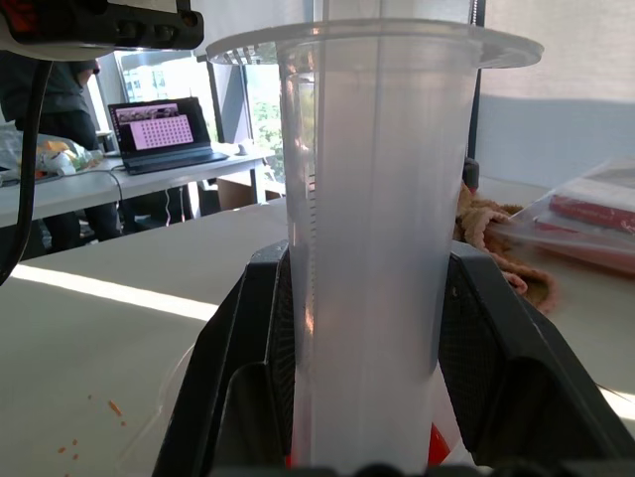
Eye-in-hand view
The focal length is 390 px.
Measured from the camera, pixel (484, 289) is 6.8 cm away.
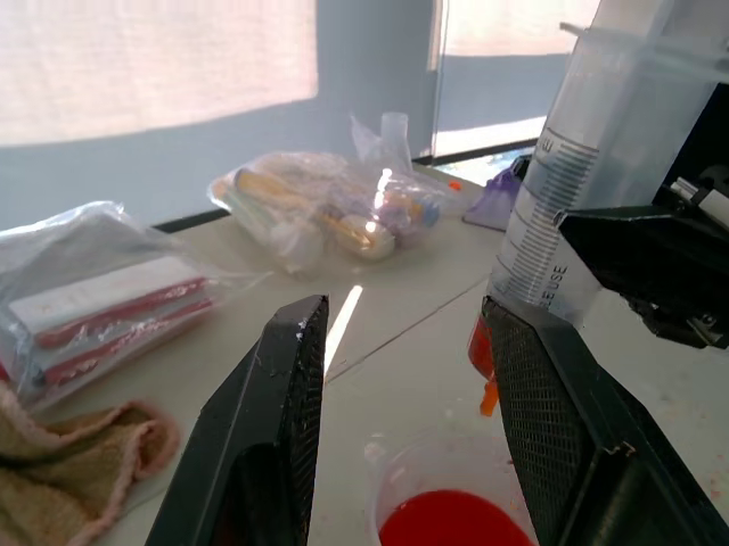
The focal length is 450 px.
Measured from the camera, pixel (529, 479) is 7.6 cm away.
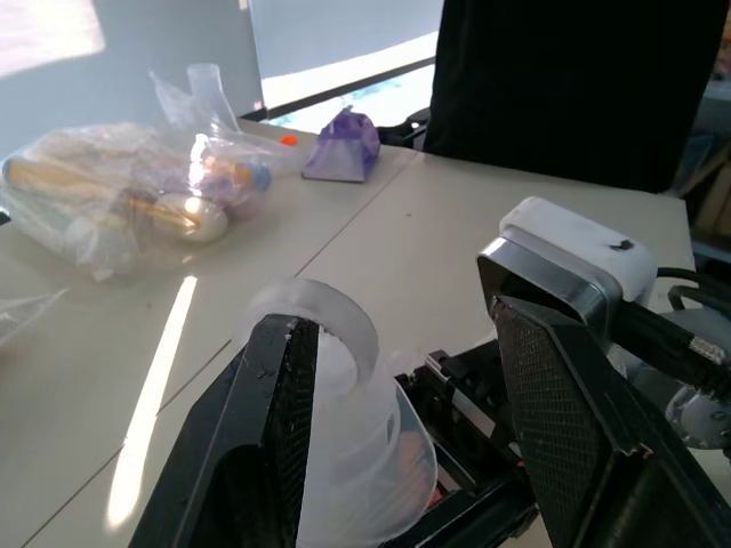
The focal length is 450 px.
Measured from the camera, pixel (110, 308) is 43.9 cm away.
